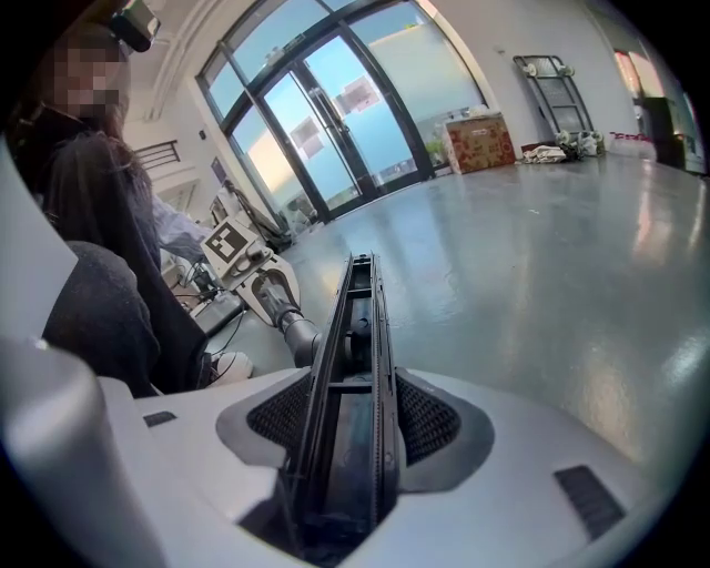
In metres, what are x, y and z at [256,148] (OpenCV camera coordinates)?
(-1.544, -2.193, 2.040)

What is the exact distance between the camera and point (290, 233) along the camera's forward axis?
254.7 cm

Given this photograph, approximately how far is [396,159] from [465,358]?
7.475 feet

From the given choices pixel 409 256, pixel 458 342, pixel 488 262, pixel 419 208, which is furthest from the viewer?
pixel 419 208

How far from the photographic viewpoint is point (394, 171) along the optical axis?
72.14 inches

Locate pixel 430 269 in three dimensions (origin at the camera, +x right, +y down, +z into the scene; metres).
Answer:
(0.160, -0.033, 0.331)

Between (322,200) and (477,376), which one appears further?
(322,200)

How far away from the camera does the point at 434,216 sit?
57.8 centimetres

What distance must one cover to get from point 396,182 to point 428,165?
44.1cm

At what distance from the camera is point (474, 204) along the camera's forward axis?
517mm

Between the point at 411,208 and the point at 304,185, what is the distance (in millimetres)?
2049

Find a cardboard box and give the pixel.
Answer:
[479, 143]

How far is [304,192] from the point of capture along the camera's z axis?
7.666 ft

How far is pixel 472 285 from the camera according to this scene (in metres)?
0.24

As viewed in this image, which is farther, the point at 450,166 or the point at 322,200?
the point at 322,200

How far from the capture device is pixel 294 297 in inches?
11.23

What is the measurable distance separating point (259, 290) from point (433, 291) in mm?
305

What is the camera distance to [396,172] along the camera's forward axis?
1.83 meters
